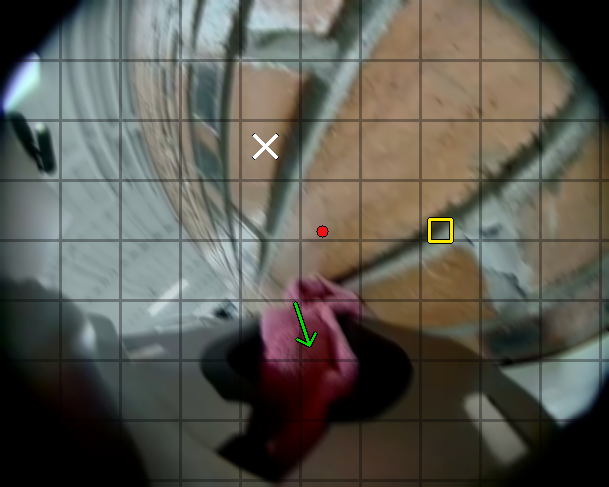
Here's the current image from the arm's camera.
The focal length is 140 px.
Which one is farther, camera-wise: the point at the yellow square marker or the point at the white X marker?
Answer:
The point at the white X marker
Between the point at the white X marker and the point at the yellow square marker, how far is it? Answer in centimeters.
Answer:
8.1cm
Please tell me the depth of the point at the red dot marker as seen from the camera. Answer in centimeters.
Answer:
7.4cm
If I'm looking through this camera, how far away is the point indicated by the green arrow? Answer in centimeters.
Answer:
6.9cm
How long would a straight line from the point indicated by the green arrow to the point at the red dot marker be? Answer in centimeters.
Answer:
6.3cm
